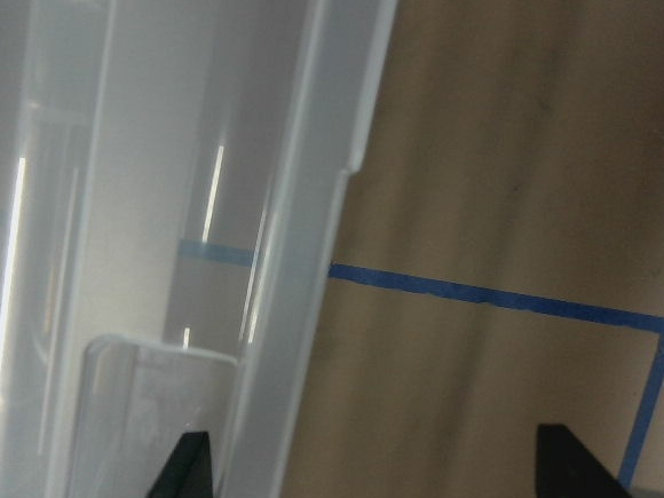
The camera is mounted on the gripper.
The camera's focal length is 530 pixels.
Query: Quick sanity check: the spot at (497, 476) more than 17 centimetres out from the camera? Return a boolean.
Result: true
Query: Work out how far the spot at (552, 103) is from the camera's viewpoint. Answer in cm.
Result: roughly 30.2 centimetres
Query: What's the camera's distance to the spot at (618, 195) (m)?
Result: roughly 0.313 metres
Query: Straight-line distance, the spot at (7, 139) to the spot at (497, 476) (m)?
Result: roughly 0.362 metres
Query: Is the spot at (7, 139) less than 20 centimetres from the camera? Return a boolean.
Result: false
